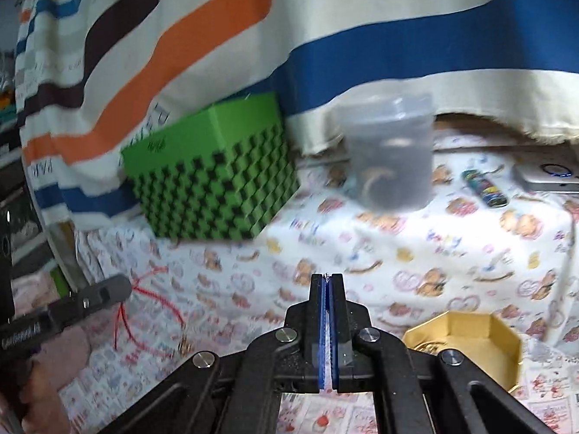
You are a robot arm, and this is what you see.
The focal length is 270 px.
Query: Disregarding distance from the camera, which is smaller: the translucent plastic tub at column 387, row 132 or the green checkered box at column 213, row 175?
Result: the translucent plastic tub
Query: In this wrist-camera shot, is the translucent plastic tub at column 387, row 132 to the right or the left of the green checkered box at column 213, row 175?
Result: right
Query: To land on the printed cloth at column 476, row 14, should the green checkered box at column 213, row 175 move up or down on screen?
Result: up
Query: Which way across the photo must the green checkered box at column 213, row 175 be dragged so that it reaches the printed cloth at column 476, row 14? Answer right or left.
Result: right
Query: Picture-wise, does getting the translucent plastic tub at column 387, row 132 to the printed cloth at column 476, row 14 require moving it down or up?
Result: up
